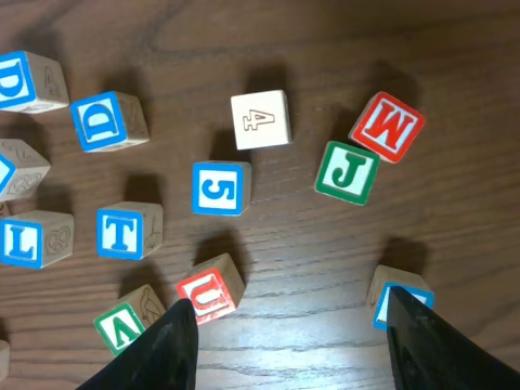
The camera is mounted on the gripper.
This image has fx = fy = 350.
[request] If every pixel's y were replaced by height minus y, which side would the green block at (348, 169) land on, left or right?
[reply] right
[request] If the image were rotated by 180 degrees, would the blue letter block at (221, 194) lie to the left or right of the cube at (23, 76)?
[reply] left
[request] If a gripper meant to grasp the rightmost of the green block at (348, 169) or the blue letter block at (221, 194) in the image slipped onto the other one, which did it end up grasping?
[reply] the blue letter block
